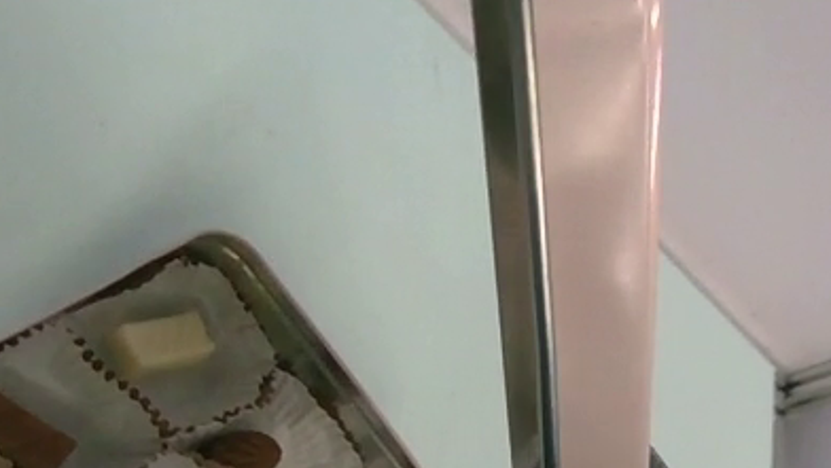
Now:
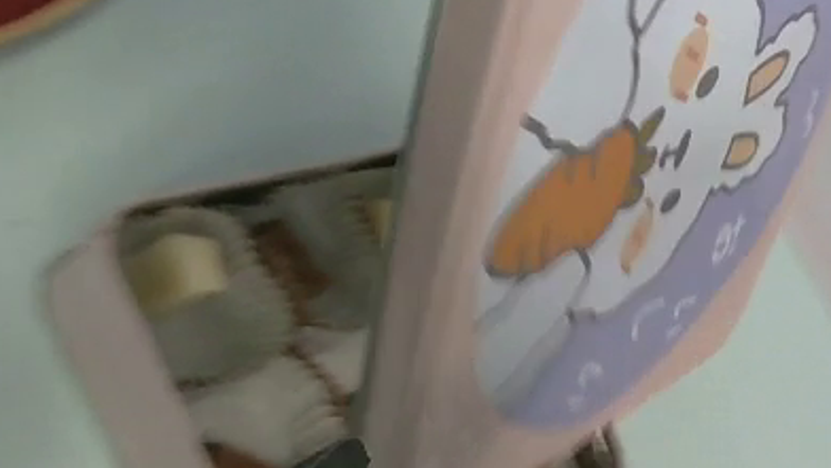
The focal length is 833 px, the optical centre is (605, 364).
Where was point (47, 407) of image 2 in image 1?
out of view
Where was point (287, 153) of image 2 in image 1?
out of view
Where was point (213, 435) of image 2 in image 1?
out of view
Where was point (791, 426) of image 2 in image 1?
[657, 418]
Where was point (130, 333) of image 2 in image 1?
out of view
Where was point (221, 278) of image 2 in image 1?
out of view
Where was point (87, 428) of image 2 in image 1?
out of view
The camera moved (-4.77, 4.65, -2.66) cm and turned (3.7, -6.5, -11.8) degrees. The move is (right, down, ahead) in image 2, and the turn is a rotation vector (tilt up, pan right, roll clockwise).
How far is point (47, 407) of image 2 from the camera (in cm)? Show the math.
In image 1: out of view, so can't triangulate
Depth by eye ≈ 27.1 cm
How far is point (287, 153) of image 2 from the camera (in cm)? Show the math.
In image 1: out of view, so can't triangulate
Depth by eye ≈ 35.8 cm
